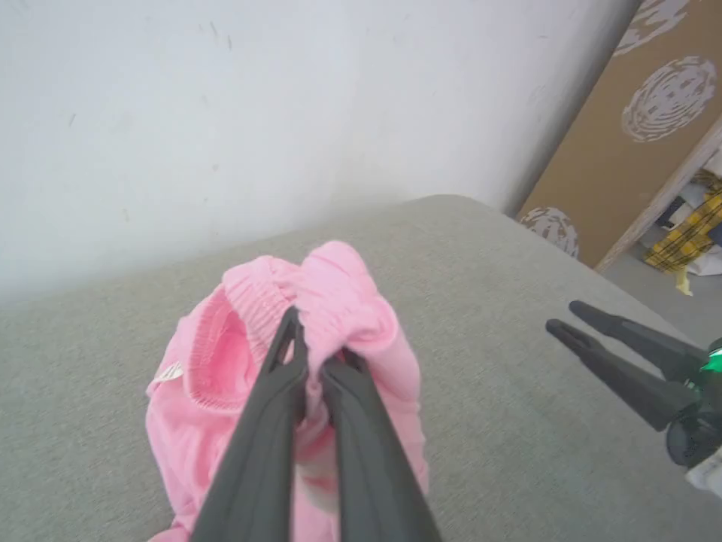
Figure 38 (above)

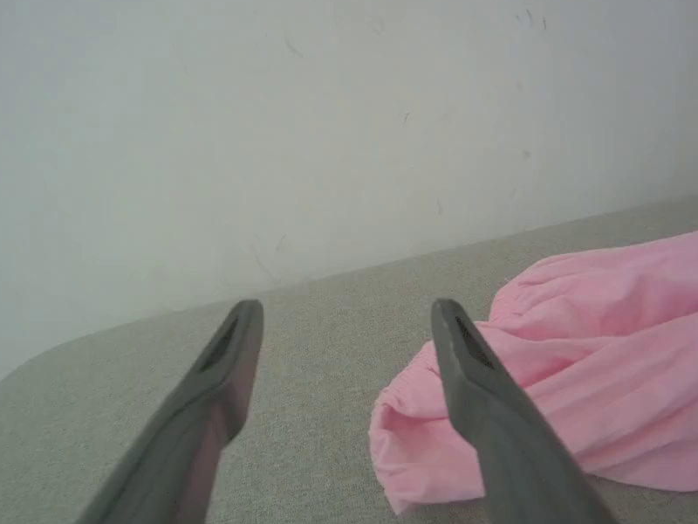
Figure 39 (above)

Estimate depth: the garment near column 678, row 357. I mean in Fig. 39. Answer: About 18.6 centimeters.
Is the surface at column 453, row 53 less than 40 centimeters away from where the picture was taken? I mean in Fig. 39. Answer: No.
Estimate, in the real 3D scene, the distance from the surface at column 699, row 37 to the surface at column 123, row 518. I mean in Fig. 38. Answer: About 110.0 centimeters.
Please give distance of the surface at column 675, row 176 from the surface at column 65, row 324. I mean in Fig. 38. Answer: About 114.1 centimeters.
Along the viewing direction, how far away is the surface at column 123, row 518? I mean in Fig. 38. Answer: About 20.3 centimeters.
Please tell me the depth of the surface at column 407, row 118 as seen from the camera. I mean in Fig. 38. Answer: About 64.7 centimeters.
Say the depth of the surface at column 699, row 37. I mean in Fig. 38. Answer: About 71.3 centimeters.
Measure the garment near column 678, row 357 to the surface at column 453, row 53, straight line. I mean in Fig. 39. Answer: About 44.3 centimeters.
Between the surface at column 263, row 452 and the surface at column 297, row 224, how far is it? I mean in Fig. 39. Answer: About 38.6 centimeters.
